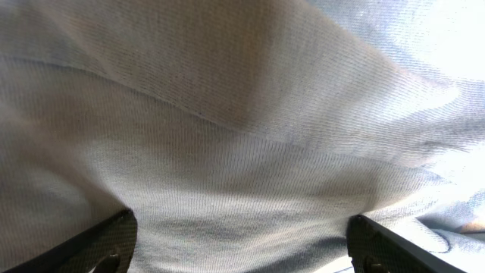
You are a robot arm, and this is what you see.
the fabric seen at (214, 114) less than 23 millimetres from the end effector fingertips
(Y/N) N
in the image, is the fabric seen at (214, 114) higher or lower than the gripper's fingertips higher
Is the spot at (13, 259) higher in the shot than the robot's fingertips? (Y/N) N
